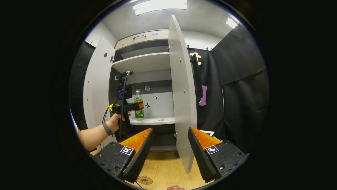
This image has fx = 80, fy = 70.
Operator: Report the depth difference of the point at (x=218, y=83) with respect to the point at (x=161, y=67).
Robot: 30.1 cm
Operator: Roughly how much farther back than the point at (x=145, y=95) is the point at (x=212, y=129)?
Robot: 27.8 cm
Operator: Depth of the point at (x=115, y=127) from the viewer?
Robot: 25.6 cm
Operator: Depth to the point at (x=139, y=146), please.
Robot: 8.4 cm
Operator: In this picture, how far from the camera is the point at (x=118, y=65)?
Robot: 43.6 cm
